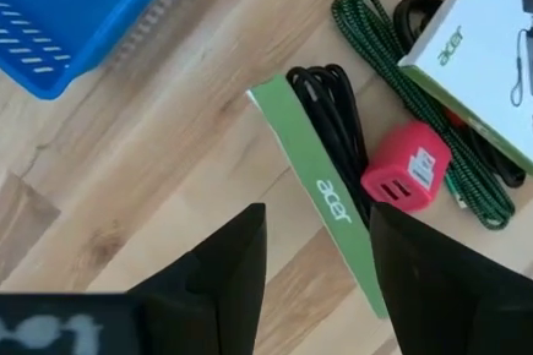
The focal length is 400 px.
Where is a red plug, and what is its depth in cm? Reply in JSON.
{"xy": [408, 168], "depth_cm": 20.5}
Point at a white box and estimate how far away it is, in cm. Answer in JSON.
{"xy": [520, 44], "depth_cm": 20.0}
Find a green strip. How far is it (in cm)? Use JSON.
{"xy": [324, 200], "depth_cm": 16.6}
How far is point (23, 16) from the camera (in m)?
0.23
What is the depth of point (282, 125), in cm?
16.1
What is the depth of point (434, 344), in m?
0.07
